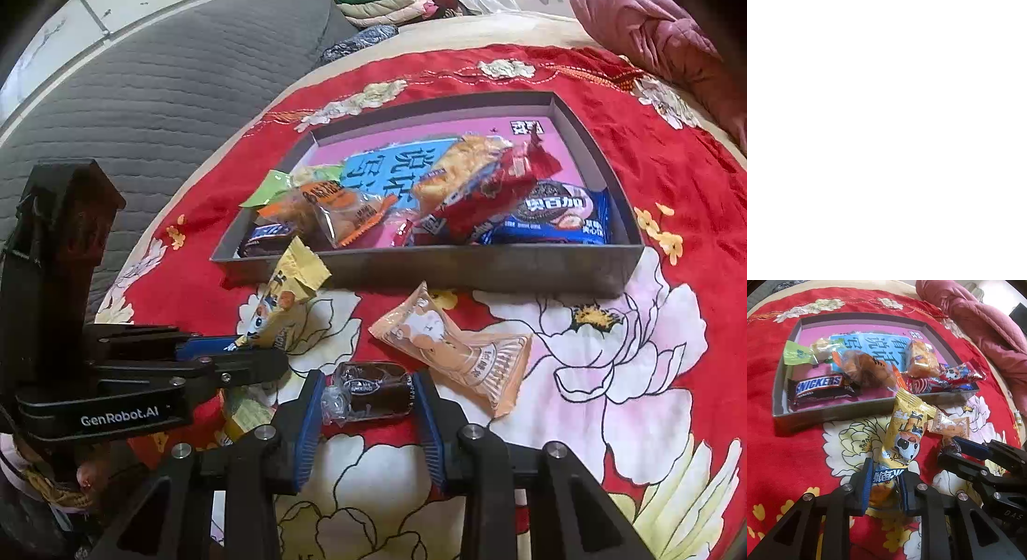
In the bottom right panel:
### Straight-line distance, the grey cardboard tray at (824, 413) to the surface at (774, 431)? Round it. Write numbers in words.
seven centimetres

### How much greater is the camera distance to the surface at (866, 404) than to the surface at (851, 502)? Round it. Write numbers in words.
six centimetres

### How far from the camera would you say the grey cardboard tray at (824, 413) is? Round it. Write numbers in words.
eleven centimetres

